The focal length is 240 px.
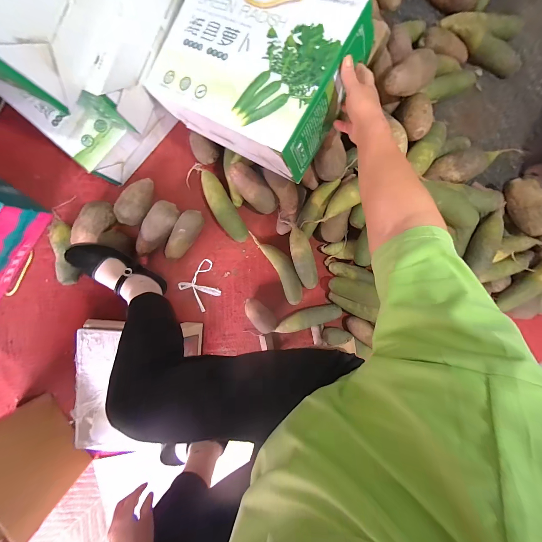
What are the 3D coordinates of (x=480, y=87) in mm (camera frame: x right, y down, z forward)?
(603, -529, 695)

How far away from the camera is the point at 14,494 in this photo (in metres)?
0.597

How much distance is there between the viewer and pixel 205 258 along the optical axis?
0.730m

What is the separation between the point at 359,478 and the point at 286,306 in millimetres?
540

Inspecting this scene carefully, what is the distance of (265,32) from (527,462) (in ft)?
2.018

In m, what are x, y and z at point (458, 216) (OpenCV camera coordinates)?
(0.415, -0.121, 0.533)

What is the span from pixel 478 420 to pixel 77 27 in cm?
64.8

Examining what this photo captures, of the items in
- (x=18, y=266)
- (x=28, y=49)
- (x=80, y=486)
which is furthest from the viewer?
(x=80, y=486)

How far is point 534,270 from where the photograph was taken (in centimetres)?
63.0

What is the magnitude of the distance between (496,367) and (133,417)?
44.7 cm

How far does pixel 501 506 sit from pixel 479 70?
3.299ft

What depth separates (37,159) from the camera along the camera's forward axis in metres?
0.751

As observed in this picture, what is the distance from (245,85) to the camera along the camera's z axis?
428mm

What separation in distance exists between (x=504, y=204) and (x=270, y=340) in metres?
0.761

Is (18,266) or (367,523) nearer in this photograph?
(367,523)

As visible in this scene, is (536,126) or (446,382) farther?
(536,126)

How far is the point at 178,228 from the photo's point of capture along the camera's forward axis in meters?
0.651

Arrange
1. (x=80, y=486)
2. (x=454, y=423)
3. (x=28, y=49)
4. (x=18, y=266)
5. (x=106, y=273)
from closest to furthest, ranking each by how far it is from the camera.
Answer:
1. (x=454, y=423)
2. (x=28, y=49)
3. (x=106, y=273)
4. (x=18, y=266)
5. (x=80, y=486)

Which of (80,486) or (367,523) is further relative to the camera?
(80,486)

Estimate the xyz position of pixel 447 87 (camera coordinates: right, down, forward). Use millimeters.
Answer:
(467, -485, 638)

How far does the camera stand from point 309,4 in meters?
0.399

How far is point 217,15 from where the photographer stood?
45.4cm

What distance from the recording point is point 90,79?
41.1 centimetres
